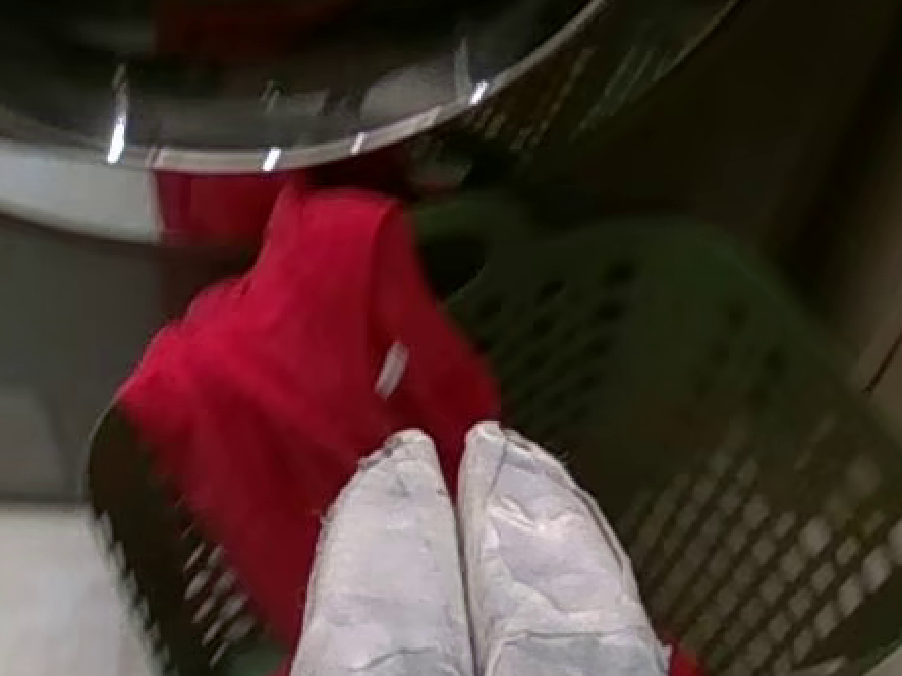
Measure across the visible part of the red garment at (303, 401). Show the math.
True size ≈ 17.8 cm
Endpoints: (193, 516), (422, 278)
Size in pixels = √((422 - 193)² + (516 - 278)²) = 330 px
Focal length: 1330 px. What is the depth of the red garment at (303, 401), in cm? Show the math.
Depth = focal length × true size / size in pixels = 1330 × 17.8 / 330 = 71.7 cm
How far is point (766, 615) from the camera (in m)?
0.802
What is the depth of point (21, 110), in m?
0.632
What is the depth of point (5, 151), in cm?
65.5
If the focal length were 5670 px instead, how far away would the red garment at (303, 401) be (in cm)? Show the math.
Depth = focal length × true size / size in pixels = 5670 × 17.8 / 330 = 305.8 cm
